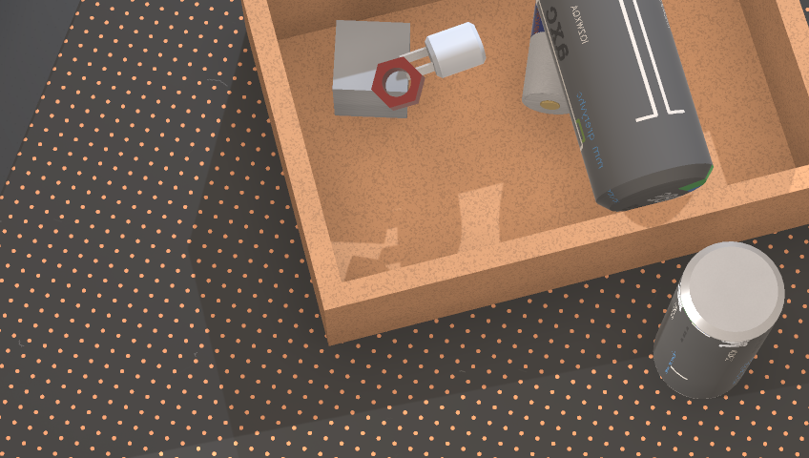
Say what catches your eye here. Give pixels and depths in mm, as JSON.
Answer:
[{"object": "plug", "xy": [449, 52], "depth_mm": 1217}, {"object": "nut", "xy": [384, 74], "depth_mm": 1212}]

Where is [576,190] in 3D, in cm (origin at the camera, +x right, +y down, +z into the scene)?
(9.9, -2.2, 125.7)

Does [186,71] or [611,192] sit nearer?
[611,192]

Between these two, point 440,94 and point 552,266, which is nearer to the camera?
point 552,266

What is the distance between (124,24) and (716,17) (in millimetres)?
351

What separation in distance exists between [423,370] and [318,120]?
0.528 feet

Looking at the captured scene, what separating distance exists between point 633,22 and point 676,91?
44mm

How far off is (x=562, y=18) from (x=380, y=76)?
10.6 centimetres

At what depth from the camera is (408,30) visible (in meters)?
1.241

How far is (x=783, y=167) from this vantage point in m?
1.261

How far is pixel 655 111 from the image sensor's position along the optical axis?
117.7 cm

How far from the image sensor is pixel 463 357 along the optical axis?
123.0 centimetres

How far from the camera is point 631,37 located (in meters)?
1.185

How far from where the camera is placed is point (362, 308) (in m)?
1.176

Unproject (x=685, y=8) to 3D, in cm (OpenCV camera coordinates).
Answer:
(16.7, -13.1, 129.2)

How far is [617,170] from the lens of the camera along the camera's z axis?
117.8cm

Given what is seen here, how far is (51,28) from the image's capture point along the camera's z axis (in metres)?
2.032
